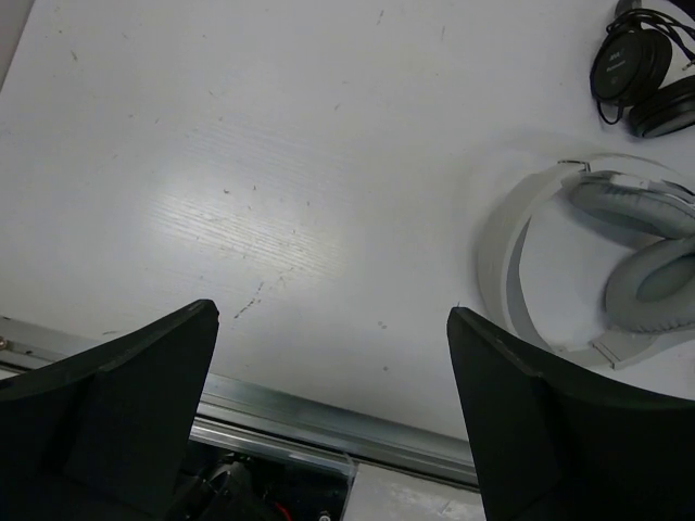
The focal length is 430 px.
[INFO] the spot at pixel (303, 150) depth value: 0.403 meters
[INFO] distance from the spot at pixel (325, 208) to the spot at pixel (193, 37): 0.203 meters
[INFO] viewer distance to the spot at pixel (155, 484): 0.104 meters
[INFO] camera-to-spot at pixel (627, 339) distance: 0.392 meters
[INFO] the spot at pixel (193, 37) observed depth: 0.397 meters
